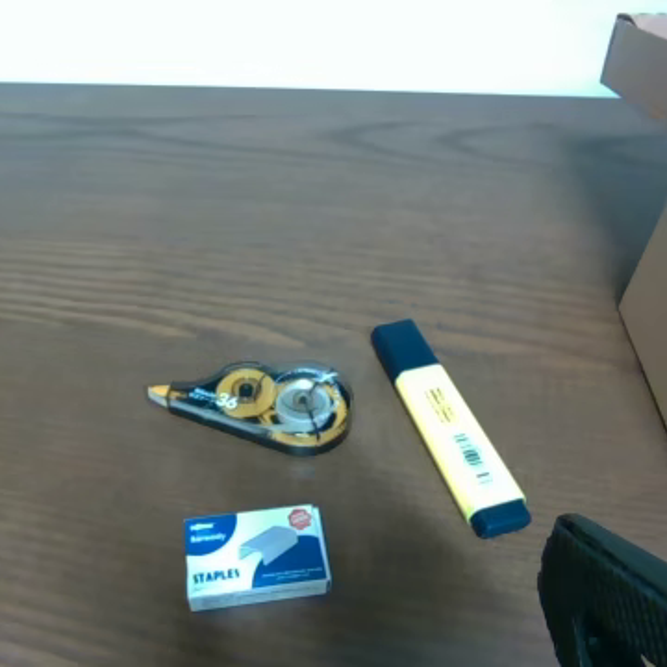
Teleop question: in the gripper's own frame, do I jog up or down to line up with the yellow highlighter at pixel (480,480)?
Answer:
Down.
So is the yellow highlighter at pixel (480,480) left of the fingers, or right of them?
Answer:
Right.
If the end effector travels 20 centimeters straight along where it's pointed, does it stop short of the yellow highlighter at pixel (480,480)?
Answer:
No.
